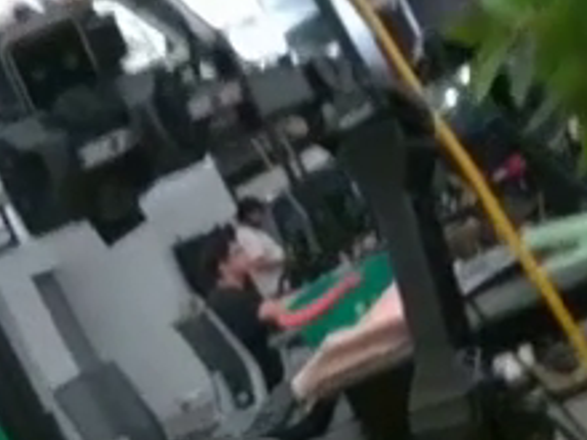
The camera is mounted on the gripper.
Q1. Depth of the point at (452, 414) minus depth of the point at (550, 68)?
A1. about 23.2 centimetres

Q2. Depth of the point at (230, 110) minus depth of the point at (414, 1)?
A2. about -403.7 centimetres

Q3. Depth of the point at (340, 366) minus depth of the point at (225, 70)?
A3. about 63.0 centimetres

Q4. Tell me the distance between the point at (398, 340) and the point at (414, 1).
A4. about 366.4 centimetres

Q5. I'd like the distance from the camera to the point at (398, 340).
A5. about 110.1 centimetres

